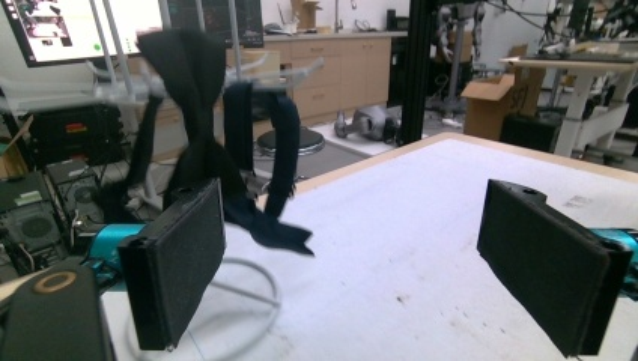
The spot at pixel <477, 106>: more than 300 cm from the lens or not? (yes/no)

No.

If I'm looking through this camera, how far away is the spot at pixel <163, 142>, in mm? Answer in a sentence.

Looking through the camera, the spot at pixel <163, 142> is about 1710 mm away.

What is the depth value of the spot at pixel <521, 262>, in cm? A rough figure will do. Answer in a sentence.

Seen from the camera, the spot at pixel <521, 262> lies at a depth of 8 cm.

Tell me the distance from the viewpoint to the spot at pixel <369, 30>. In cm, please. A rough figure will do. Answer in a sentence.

From the lens, the spot at pixel <369, 30> is about 355 cm away.

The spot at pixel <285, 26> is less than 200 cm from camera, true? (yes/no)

No.

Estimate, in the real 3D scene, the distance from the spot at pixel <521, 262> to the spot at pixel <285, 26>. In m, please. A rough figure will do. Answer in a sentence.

The real-world distance between the spot at pixel <521, 262> and the spot at pixel <285, 26> is approximately 3.13 m.

